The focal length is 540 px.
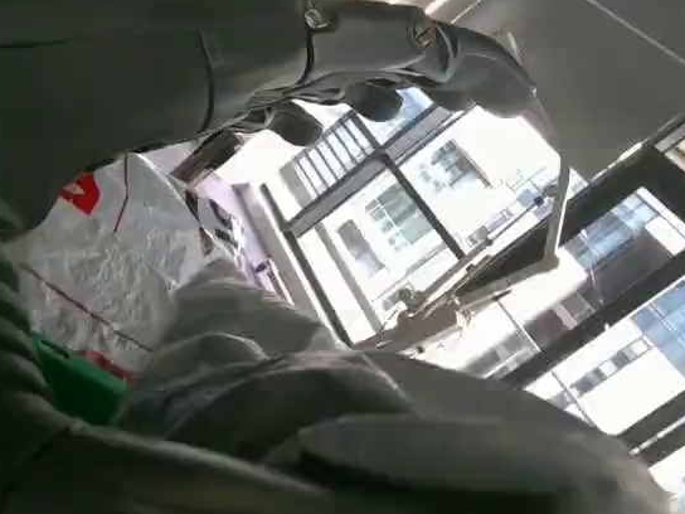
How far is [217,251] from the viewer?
67.0 centimetres

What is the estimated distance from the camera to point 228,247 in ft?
2.293

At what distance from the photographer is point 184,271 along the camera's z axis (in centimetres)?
58.7

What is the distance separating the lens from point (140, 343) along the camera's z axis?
46.9 centimetres

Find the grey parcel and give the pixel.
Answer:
(335, 408)
